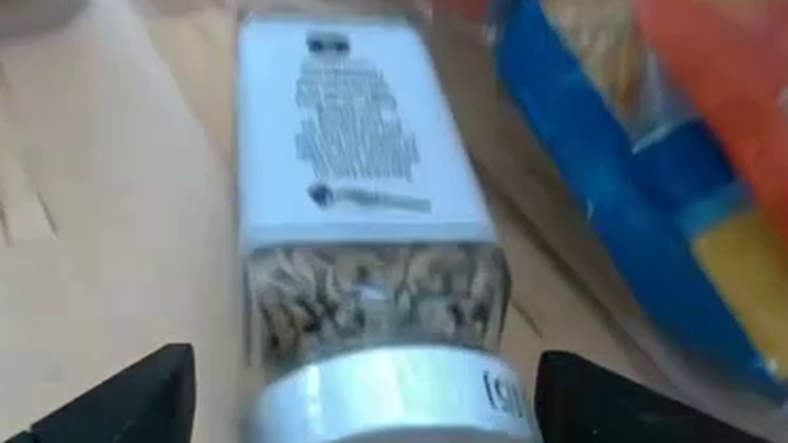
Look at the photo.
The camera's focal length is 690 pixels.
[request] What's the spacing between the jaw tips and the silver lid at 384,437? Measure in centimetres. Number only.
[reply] 2.1
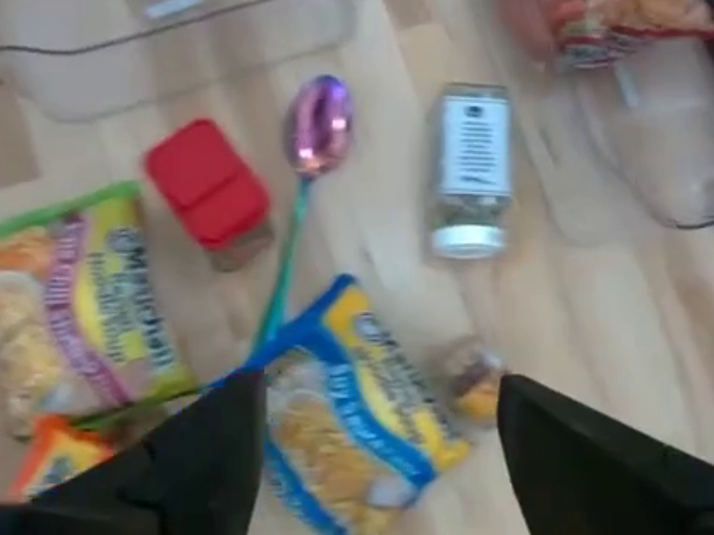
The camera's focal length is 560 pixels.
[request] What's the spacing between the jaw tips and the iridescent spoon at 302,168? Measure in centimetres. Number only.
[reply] 29.1
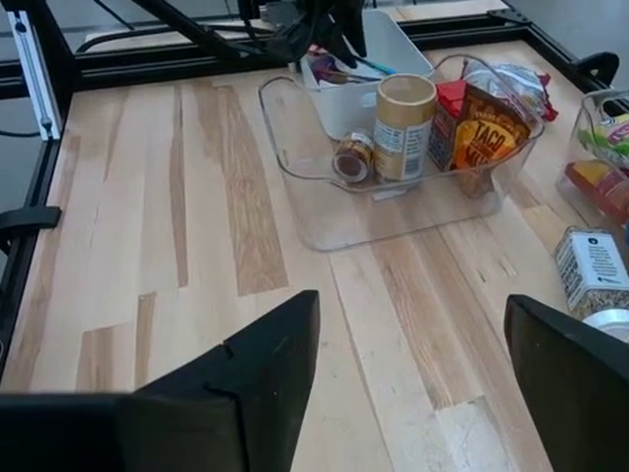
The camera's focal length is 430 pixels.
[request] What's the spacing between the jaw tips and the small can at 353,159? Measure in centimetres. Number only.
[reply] 38.1
